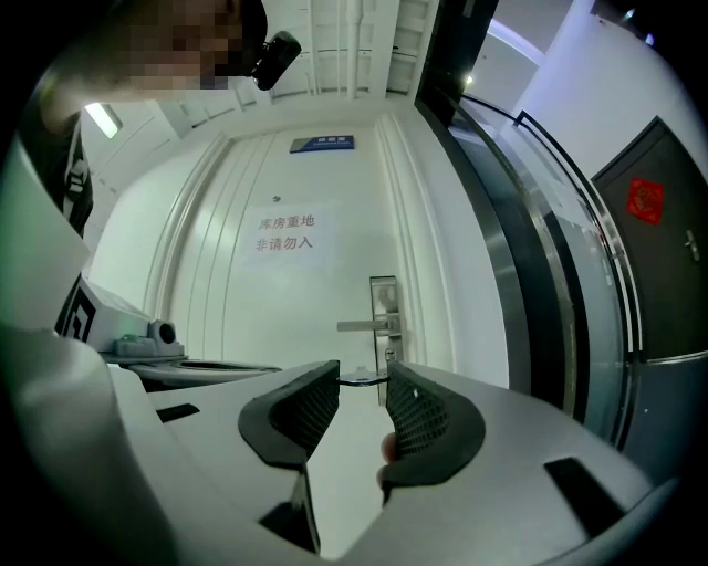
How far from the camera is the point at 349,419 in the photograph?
0.34 m

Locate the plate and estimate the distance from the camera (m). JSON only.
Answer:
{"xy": [383, 305], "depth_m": 0.417}

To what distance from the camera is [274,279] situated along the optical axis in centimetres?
43.4

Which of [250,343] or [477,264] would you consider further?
[477,264]

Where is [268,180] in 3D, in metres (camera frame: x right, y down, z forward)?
(-0.334, -0.380, 0.534)

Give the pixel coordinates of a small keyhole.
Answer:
(391, 357)

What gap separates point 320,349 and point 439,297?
317mm

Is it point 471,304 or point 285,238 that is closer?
point 471,304

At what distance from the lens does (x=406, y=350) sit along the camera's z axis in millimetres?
381

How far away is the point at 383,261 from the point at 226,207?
0.60 metres

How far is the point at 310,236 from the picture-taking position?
1.547 ft

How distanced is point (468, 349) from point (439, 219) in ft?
1.23

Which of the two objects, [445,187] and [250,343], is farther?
[445,187]

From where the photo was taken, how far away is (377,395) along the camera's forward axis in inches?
14.22

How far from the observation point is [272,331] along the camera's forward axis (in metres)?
0.40

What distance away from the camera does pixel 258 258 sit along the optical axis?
1.474 ft

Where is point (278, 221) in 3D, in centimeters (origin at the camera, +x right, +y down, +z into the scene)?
(-24.7, -18.8, 48.4)

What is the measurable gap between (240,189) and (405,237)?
0.63m

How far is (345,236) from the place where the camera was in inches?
18.66

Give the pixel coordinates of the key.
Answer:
(360,380)
